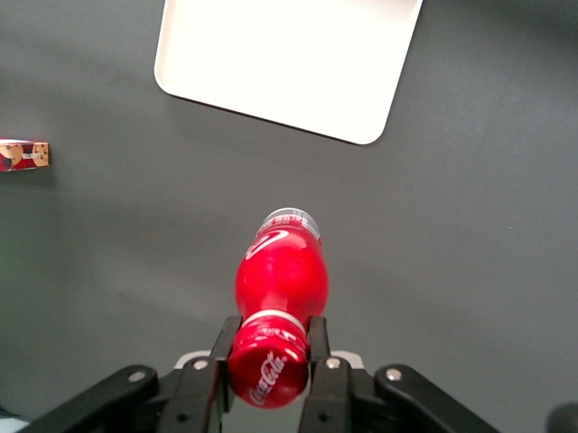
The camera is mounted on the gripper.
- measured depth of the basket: Not visible.
- point (66, 35) distance to camera: 54 centimeters.
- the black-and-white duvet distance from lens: Not in frame.
- point (177, 106) depth value: 56 centimeters.
